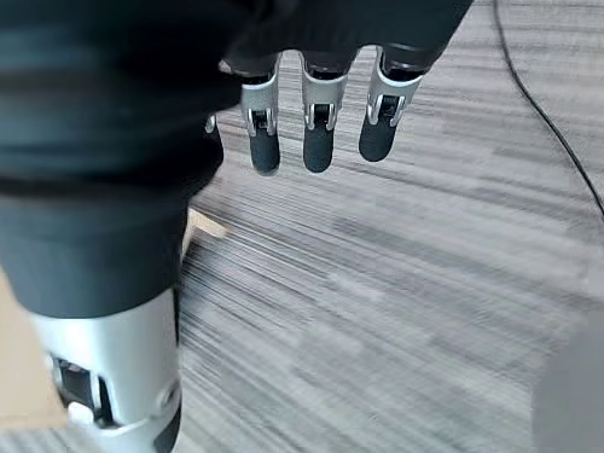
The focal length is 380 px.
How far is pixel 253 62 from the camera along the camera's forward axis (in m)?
0.104

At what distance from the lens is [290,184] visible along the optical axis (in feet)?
2.656

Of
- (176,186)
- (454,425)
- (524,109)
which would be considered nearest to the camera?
(176,186)

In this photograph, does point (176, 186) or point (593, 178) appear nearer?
point (176, 186)

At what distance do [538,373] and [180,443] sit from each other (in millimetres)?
620

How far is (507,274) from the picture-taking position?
0.590 meters

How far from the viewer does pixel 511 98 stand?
0.685m

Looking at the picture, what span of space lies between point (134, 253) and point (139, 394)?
0.092 ft

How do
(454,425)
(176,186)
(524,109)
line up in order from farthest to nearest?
(524,109) → (454,425) → (176,186)

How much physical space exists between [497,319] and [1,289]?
0.679 metres

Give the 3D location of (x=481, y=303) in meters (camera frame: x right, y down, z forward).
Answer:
(0.270, 0.118, 0.589)

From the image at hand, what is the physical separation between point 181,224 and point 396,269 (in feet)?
2.034

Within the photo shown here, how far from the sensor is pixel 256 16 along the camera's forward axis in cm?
7.4

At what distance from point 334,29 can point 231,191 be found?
0.797m

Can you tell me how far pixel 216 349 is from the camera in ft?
2.423

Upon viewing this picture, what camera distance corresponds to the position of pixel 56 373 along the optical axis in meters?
0.069

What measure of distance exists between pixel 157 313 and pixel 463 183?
673mm

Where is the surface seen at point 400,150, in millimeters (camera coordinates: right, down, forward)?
(182, -141, 735)

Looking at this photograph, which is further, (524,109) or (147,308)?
(524,109)

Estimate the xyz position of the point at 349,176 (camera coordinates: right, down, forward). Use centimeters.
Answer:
(9.1, -9.6, 75.8)

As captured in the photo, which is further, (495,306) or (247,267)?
(247,267)

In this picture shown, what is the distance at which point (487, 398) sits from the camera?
1.772 feet

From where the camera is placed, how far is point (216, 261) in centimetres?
81.5
